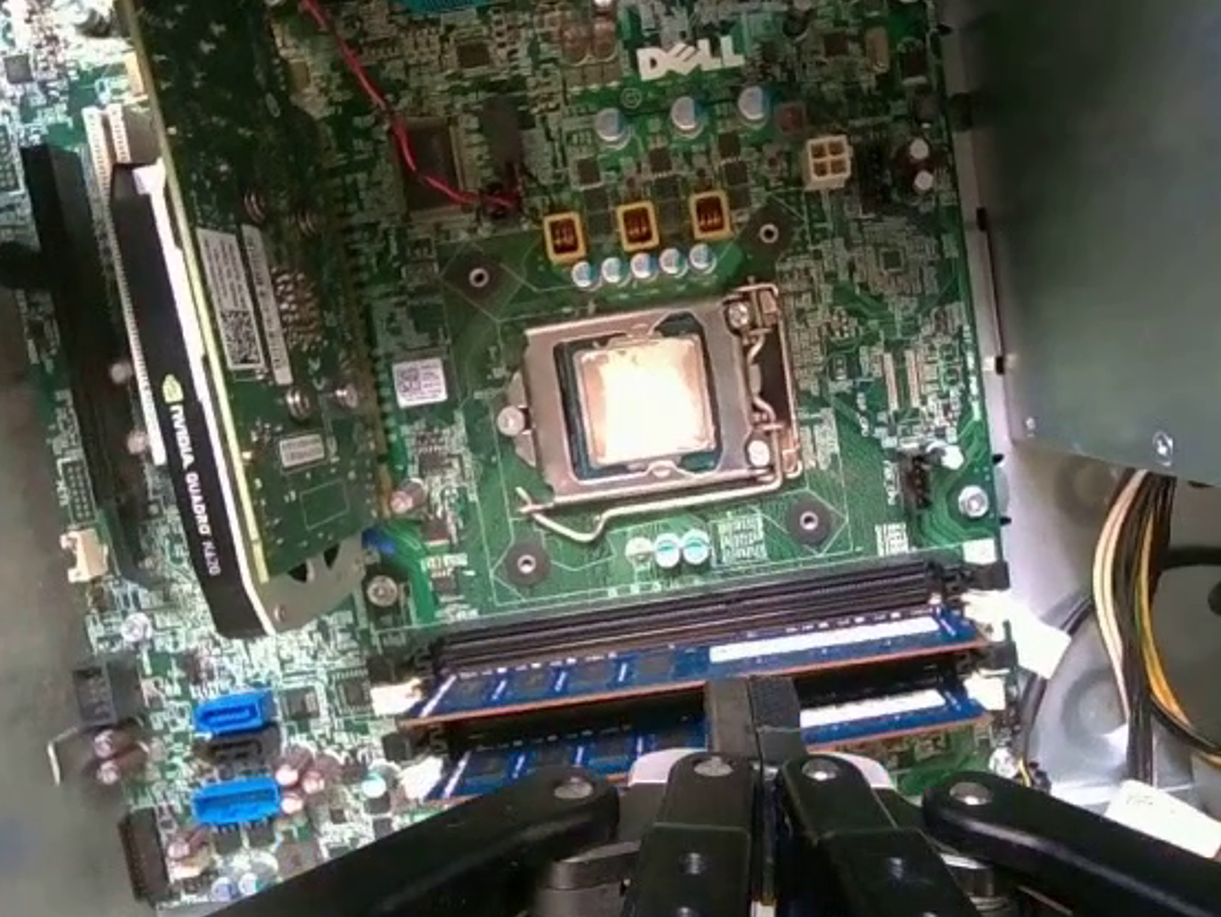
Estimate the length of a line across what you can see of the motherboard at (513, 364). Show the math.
Real size ≈ 24.3 cm
Opposite edges: (44, 419), (970, 311)
Size in pixels = √((970 - 44)² + (419 - 311)²) = 932 px
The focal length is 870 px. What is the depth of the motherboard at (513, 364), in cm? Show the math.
Distance from the camera = focal length × real size / size in pixels = 870 × 24.3 / 932 = 22.7 cm
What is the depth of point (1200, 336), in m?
0.15
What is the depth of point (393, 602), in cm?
23.0
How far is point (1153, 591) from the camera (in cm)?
23.3
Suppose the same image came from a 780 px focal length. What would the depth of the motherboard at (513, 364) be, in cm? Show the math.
Distance from the camera = focal length × real size / size in pixels = 780 × 24.3 / 932 = 20.3 cm
